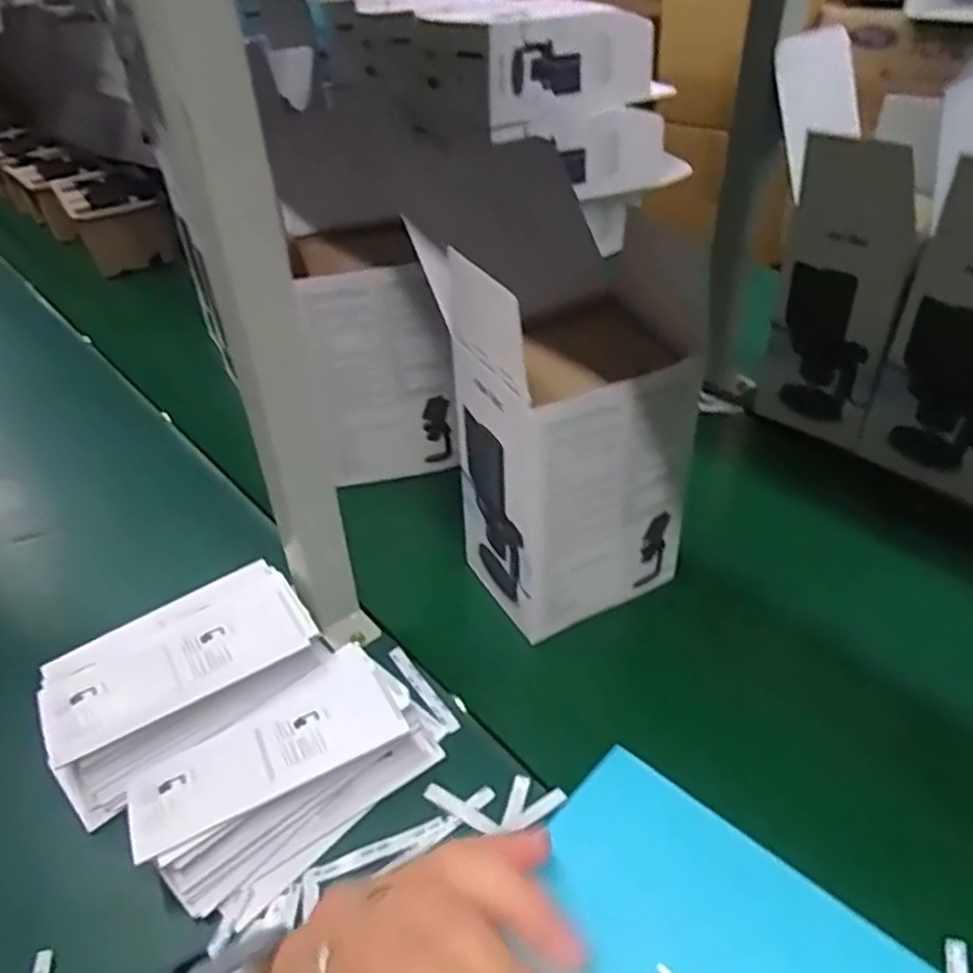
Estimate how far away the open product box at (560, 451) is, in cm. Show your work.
Edge pixels: (524, 140), (547, 640)
True span ≈ 39.6 cm
Apparent span = √((547 − 524)² + (640 − 140)²) = 501 px
Focal length ≈ 760 px
Depth = focal length × true span / apparent span = 760 × 39.6 / 501 = 60.1 cm
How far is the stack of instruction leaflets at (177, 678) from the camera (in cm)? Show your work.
Edge pixels: (47, 765), (298, 597)
True span ≈ 22.7 cm
Apparent span = √((298 − 47)² + (765 − 597)²) = 302 px
Depth = focal length × true span / apparent span = 760 × 22.7 / 302 = 57.1 cm
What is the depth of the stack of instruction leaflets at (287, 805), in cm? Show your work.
Edge pixels: (163, 880), (396, 681)
True span ≈ 20.8 cm
Apparent span = √((396 − 163)² + (880 − 681)²) = 306 px
Depth = focal length × true span / apparent span = 760 × 20.8 / 306 = 51.7 cm
